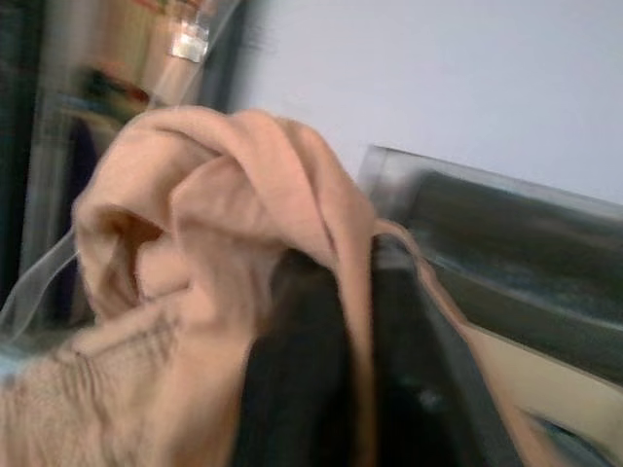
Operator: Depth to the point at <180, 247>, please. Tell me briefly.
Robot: Estimated at 8.9 centimeters.
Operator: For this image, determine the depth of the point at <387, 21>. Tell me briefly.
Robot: 82.1 centimeters from the camera.
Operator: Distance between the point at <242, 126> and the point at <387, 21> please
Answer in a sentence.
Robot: My estimate is 86.1 centimeters.
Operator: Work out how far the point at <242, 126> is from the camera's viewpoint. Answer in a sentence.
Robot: Its depth is about 8.5 centimeters.
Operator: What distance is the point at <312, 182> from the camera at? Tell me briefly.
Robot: 7.6 centimeters, roughly.
